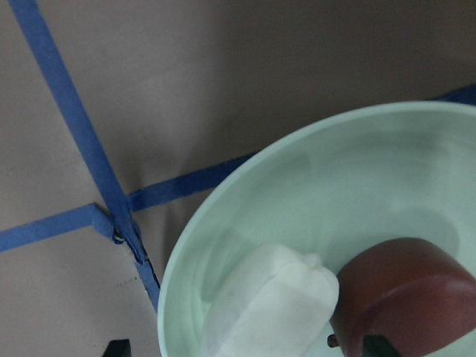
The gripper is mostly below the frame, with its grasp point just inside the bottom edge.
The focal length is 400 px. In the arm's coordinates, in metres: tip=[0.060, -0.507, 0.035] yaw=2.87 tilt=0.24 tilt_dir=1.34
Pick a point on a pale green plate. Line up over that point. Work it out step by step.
Pale green plate: pixel (367, 176)
Where the gripper would land: (244, 351)
Error right in the picture ≈ 0.057 m
Error up in the picture ≈ 0.060 m
Picture right, in the arm's axes = (cos(yaw), sin(yaw)) = (cos(2.87), sin(2.87)) = (-0.963, 0.268)
Picture up, in the arm's axes = (-sin(yaw), cos(yaw)) = (-0.268, -0.963)
Move = error right × picture right + error up × picture up = 0.057 × (-0.963, 0.268) + 0.060 × (-0.268, -0.963) = (-0.071, -0.043) m
Goal = tip + move = (0.060, -0.507) + (-0.071, -0.043) = (-0.011, -0.550) m
Length of the move = √((-0.071)² + (-0.043)²) = 0.083 m
Already lined up (within 0.02 m)? 0.083 ≥ 0.02, so no
